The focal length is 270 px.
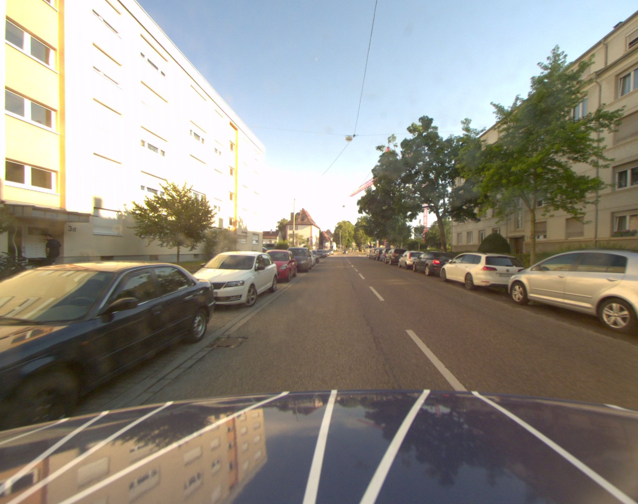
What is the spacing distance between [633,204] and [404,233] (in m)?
27.7

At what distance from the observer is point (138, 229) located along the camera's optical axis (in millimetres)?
15309

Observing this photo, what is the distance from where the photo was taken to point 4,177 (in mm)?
11111

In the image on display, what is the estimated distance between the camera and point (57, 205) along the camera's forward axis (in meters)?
13.2

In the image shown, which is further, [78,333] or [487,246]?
[487,246]

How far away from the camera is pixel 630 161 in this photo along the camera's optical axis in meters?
16.1

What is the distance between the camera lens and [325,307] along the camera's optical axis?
306 inches

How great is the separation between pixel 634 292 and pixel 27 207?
19.2 metres

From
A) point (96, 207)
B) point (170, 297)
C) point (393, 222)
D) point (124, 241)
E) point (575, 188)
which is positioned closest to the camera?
point (170, 297)

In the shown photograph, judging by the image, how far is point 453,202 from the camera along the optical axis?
2281 centimetres

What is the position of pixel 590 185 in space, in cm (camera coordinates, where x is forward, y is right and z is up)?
(1167, 1232, 302)

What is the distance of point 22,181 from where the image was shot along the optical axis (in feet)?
44.7

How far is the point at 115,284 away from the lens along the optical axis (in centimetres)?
335

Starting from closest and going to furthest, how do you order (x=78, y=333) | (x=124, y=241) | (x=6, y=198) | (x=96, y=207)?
(x=78, y=333) < (x=6, y=198) < (x=96, y=207) < (x=124, y=241)

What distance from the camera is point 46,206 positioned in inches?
504

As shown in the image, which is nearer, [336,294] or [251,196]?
[336,294]

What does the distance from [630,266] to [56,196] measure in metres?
19.7

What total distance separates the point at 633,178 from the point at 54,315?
1160 inches

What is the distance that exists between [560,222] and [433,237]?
43718 millimetres

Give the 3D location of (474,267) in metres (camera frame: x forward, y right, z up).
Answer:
(9.80, 5.79, -0.56)

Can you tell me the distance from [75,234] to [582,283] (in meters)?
19.0

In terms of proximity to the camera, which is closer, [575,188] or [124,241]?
[575,188]

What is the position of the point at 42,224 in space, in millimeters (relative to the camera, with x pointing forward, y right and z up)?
(12131, -11448, 1142)
